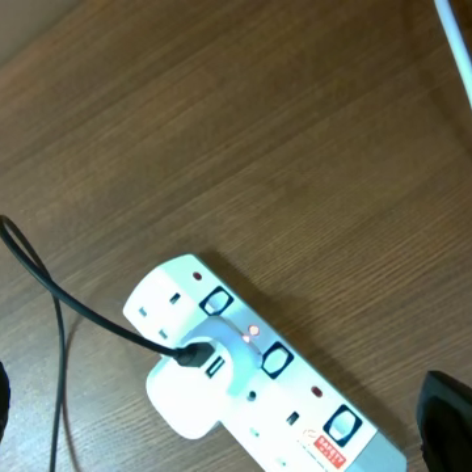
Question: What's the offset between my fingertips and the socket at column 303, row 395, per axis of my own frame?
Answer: right 5.4cm, down 12.6cm, forward 12.4cm

